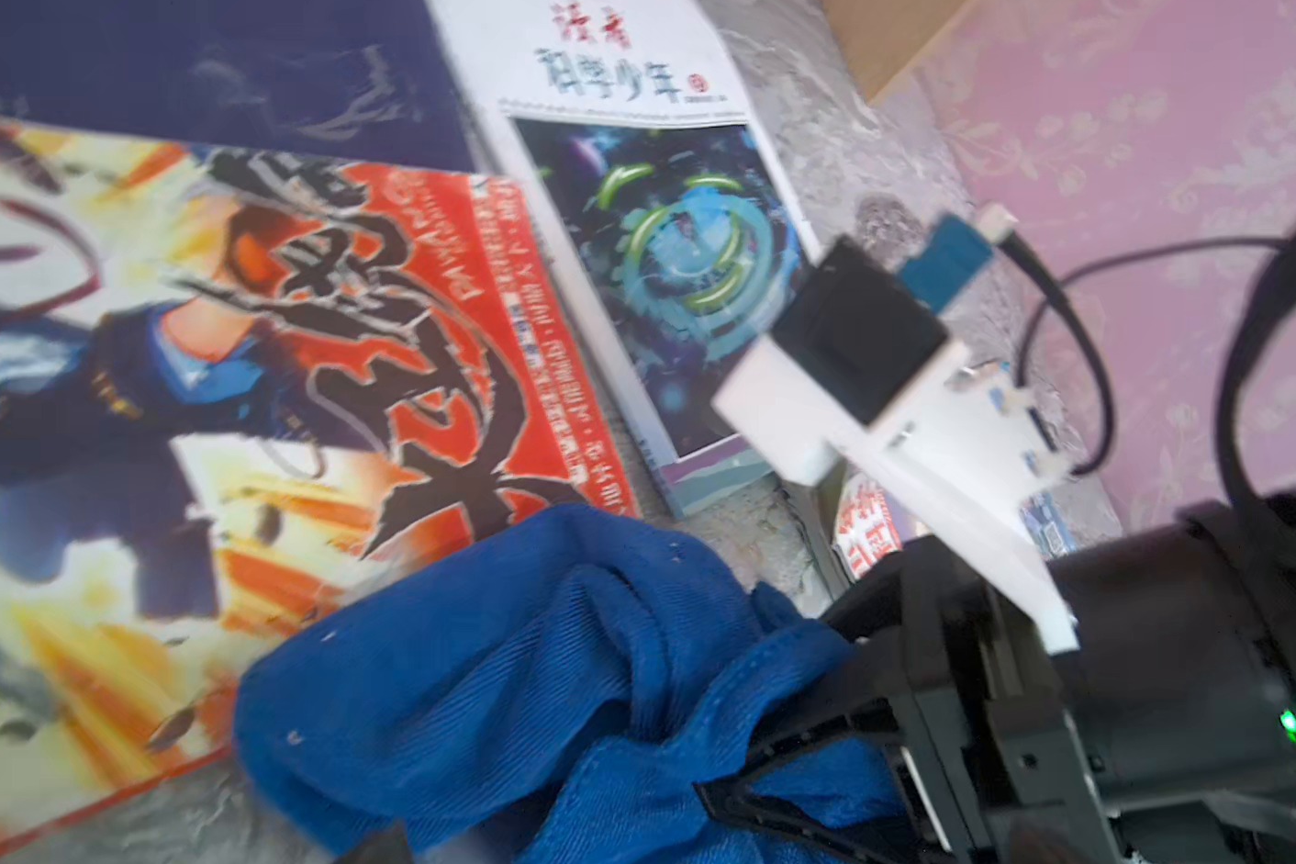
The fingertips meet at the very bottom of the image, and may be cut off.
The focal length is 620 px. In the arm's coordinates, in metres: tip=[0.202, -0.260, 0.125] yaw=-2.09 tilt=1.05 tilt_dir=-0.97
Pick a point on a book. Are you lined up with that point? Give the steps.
Book: at (211, 379)
Where the gripper would land if lowered straight down: (471, 833)
Gap right in the picture ≈ -0.086 m
Gap up in the picture ≈ 0.100 m
Picture right, in the arm's axes = (cos(yaw), sin(yaw)) = (cos(-2.09), sin(-2.09)) = (-0.496, -0.868)
Picture up, in the arm's axes = (-sin(yaw), cos(yaw)) = (0.868, -0.496)
Move = gap right × picture right + gap up × picture up = -0.086 × (-0.496, -0.868) + 0.100 × (0.868, -0.496) = (0.129, 0.025) m
New position = tip + move = (0.202, -0.260) + (0.129, 0.025) = (0.331, -0.235) m
Distance to move = √(0.129² + 0.025²) = 0.131 m
Lined up (within 0.02 m)? 0.131 ≥ 0.02, so no
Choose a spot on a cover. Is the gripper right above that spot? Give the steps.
Cover: at (290, 58)
Where the gripper would land if lowered straight down: (471, 833)
Gap right in the picture ≈ -0.097 m
Gap up in the picture ≈ 0.219 m
Picture right, in the arm's axes = (cos(yaw), sin(yaw)) = (cos(-2.09), sin(-2.09)) = (-0.496, -0.868)
Picture up, in the arm's axes = (-sin(yaw), cos(yaw)) = (0.868, -0.496)
Move = gap right × picture right + gap up × picture up = -0.097 × (-0.496, -0.868) + 0.219 × (0.868, -0.496) = (0.238, -0.024) m
New position = tip + move = (0.202, -0.260) + (0.238, -0.024) = (0.440, -0.284) m
Distance to move = √(0.238² + (-0.024)²) = 0.239 m
Lined up (within 0.02 m)? 0.239 ≥ 0.02, so no
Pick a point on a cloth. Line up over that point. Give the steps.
Cloth: at (578, 655)
Where the gripper would land if lowered straight down: (471, 833)
Gap right in the picture ≈ 0.008 m
Gap up in the picture ≈ 0.040 m
Picture right, in the arm's axes = (cos(yaw), sin(yaw)) = (cos(-2.09), sin(-2.09)) = (-0.496, -0.868)
Picture up, in the arm's axes = (-sin(yaw), cos(yaw)) = (0.868, -0.496)
Move = gap right × picture right + gap up × picture up = 0.008 × (-0.496, -0.868) + 0.040 × (0.868, -0.496) = (0.031, -0.027) m
New position = tip + move = (0.202, -0.260) + (0.031, -0.027) = (0.233, -0.287) m
Distance to move = √(0.031² + (-0.027)²) = 0.041 m
Lined up to begin with (within 0.02 m)? 0.041 ≥ 0.02, so no
